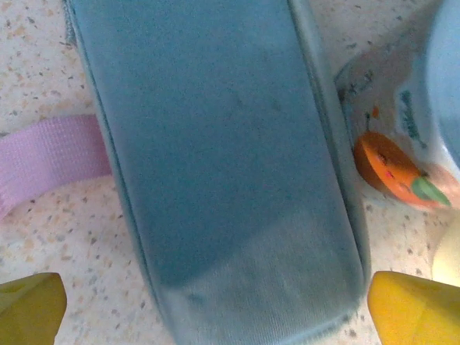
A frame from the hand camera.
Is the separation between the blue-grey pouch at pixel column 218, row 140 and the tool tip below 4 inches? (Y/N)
Y.
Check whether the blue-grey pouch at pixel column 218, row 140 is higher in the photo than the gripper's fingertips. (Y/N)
Y.
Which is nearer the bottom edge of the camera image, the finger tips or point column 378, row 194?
The finger tips.
